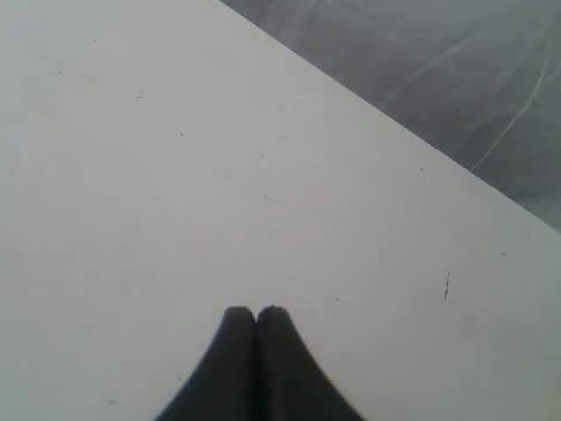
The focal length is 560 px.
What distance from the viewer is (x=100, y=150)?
414 mm

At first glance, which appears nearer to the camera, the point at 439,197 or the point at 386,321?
the point at 386,321

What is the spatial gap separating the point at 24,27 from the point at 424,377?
0.431 meters

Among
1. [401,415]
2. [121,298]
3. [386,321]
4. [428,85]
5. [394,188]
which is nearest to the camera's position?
[121,298]

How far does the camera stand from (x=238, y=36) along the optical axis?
2.204 feet

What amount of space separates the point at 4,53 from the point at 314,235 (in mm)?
288

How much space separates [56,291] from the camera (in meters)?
0.315

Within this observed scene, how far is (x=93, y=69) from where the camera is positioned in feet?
1.585

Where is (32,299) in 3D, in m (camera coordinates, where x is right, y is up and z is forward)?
(-0.136, -0.049, 0.305)

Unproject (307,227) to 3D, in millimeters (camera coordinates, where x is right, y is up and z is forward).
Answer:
(22, -14, 468)

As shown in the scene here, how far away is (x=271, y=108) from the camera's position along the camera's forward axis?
584 millimetres

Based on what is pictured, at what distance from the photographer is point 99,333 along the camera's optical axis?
1.021 feet

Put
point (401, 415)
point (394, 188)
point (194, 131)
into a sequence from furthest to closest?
point (394, 188), point (194, 131), point (401, 415)

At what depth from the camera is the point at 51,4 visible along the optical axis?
1.726 feet

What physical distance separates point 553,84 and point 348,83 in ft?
0.809

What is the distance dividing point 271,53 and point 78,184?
368mm

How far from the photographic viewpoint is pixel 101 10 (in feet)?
1.843

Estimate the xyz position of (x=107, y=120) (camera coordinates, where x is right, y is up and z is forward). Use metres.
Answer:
(-0.138, 0.072, 0.443)

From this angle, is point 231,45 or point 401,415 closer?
point 401,415

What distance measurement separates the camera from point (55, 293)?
31.4cm

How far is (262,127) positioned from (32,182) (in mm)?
243

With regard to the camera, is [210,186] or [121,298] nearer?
[121,298]

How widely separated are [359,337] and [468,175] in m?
0.356
